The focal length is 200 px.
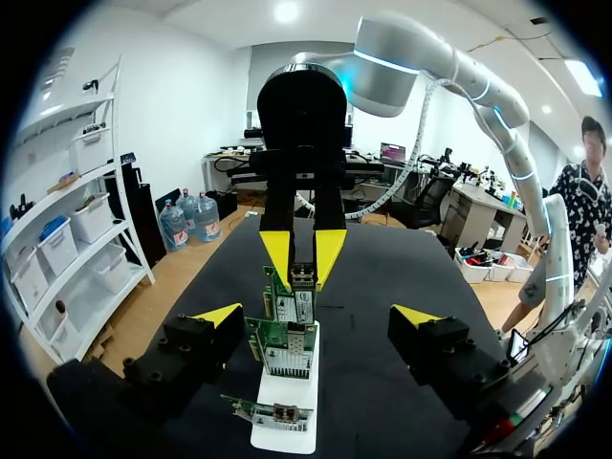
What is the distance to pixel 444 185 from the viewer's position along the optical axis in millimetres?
1539

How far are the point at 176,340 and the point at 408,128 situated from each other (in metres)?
3.23

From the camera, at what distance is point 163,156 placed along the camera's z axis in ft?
5.39

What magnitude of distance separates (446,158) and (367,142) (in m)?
1.25

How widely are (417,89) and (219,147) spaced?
314.8 centimetres

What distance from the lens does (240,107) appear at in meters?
2.68

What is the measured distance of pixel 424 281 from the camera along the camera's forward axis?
1.420 feet

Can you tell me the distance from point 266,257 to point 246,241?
9.7 centimetres

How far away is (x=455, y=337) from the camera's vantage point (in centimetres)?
6.0

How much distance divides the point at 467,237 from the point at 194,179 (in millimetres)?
3290

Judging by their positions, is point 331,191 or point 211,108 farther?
point 211,108

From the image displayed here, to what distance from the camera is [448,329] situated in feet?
0.21

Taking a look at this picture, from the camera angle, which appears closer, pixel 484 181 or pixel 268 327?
pixel 268 327

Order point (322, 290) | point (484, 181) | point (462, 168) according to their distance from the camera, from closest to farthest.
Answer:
point (322, 290) < point (462, 168) < point (484, 181)

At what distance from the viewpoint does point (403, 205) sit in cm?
172.9

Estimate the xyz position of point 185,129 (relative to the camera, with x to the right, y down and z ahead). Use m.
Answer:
(-1.599, -1.279, 1.840)

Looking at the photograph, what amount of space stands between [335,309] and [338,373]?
13.2 centimetres

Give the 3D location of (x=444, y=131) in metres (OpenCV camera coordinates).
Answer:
(1.953, -1.555, 2.307)

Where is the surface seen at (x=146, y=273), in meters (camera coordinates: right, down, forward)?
(-1.342, 0.319, 1.160)

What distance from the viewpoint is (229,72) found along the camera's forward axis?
2.14m

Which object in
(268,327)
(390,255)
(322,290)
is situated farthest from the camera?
(390,255)

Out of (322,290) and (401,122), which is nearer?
(322,290)

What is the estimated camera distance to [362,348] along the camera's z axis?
11.23 inches
